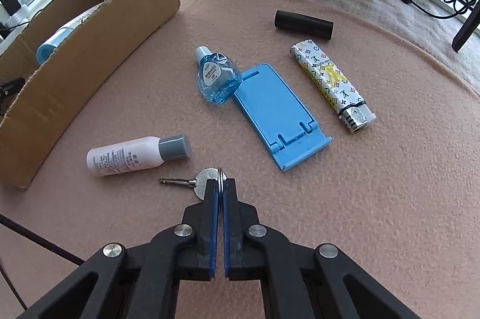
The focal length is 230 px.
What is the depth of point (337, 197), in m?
0.117
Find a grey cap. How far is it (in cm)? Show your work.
Location: (175, 147)
Edges: (158, 149), (190, 145)
Size in the image = sqrt((190 - 158)^2 + (149 - 145)^2) = 32 px
Physical size: about 1.9 cm
Depth = focal length * physical size / size in the image = 230 * 1.9 / 32 = 13.7 cm
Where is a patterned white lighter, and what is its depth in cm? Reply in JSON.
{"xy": [351, 107], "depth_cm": 13.0}
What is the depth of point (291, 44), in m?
0.177
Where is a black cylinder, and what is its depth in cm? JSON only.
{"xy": [287, 21], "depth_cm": 17.6}
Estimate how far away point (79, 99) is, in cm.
17.3
